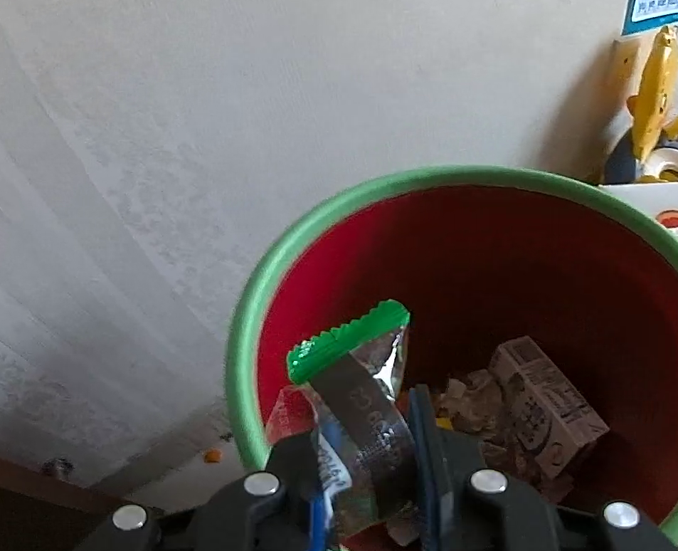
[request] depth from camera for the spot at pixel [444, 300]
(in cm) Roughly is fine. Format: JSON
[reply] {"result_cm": 32}
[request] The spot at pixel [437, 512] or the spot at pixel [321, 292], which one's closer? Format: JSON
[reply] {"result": "spot at pixel [437, 512]"}
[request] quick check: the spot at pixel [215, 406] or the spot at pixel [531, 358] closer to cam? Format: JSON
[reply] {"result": "spot at pixel [531, 358]"}
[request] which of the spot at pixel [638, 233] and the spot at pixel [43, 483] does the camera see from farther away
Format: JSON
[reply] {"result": "spot at pixel [43, 483]"}
